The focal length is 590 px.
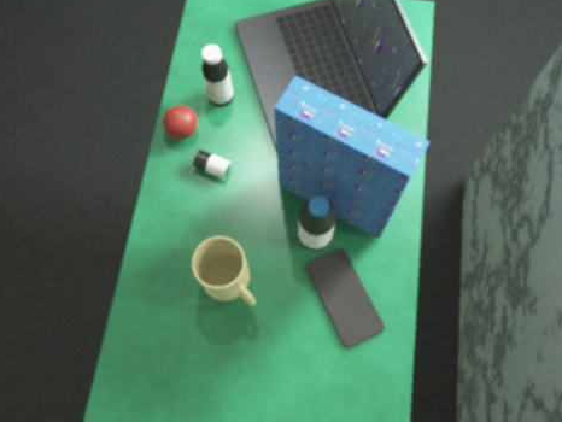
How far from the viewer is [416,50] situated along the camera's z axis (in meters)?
0.925

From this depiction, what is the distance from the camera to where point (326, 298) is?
98.3cm

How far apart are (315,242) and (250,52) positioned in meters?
0.415

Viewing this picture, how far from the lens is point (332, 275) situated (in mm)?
995

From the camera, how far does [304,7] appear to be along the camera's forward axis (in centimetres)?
116.7

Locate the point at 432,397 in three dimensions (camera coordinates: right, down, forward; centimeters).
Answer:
(45.0, 55.3, 178.6)

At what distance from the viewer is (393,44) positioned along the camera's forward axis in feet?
3.225

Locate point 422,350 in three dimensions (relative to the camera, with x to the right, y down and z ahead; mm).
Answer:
(434, 425, 1829)

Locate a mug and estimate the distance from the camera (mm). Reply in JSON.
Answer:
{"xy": [222, 269], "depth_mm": 1006}

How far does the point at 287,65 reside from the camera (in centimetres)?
112.4

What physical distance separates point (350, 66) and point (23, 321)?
1366 mm

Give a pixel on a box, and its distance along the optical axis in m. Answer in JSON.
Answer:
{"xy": [343, 156], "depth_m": 0.804}

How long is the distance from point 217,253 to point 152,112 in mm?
1240

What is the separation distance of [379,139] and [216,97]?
40.9 centimetres

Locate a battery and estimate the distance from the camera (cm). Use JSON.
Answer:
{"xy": [211, 164], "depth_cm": 103.8}

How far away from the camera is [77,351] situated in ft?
6.054

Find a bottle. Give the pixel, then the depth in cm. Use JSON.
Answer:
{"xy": [316, 223], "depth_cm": 90.1}

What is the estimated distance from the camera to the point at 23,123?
2104 mm
